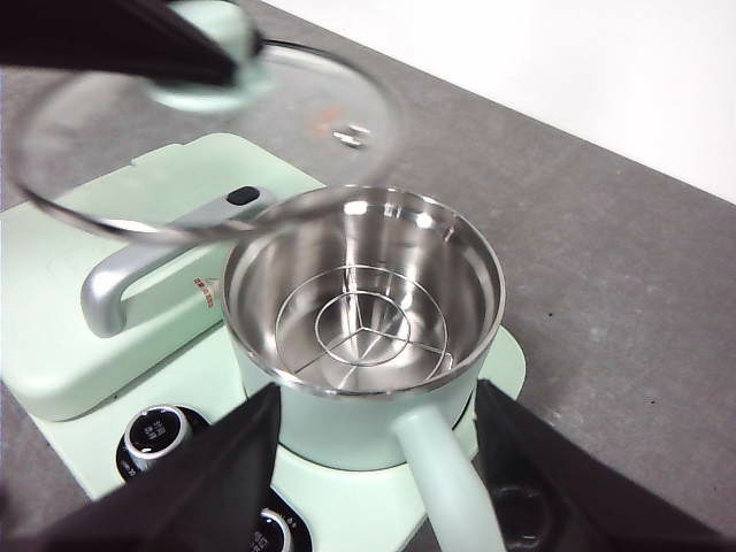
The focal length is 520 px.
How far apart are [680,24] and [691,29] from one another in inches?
0.48

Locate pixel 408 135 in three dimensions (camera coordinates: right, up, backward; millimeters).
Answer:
(39, 174, -646)

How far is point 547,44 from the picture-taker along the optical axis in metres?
0.630

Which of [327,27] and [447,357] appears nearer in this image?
[447,357]

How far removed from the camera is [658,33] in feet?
1.789

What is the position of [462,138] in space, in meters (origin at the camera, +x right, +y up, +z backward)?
(0.107, 0.170, -0.648)

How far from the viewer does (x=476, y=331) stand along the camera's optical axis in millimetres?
290

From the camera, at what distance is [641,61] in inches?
22.47

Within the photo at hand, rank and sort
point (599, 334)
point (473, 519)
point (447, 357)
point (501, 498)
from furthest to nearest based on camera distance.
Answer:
1. point (599, 334)
2. point (447, 357)
3. point (473, 519)
4. point (501, 498)

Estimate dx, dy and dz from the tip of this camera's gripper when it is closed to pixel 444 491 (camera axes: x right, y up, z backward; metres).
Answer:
(0.029, -0.067, -0.107)

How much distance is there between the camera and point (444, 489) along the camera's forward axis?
0.231 metres

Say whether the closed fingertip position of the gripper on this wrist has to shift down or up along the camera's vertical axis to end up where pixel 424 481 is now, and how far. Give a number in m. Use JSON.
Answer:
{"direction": "down", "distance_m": 0.065}

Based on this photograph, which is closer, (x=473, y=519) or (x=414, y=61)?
(x=473, y=519)

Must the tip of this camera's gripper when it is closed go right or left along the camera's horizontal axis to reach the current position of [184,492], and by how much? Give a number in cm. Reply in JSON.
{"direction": "left", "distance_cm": 2.9}

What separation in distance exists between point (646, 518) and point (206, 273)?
316 millimetres

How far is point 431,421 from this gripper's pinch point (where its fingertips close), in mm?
138

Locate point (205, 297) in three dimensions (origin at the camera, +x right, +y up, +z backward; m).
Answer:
(-0.113, -0.015, -0.342)

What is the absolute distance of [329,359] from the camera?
0.336 m

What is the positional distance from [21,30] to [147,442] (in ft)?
0.710

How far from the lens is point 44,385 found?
0.291 meters

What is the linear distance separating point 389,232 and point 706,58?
1.377 ft

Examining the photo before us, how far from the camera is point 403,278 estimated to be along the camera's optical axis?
0.350 metres

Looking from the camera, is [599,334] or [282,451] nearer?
[282,451]

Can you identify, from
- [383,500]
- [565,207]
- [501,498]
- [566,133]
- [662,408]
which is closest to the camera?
[501,498]

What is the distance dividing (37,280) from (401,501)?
0.881 ft

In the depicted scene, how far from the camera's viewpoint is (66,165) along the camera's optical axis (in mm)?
566
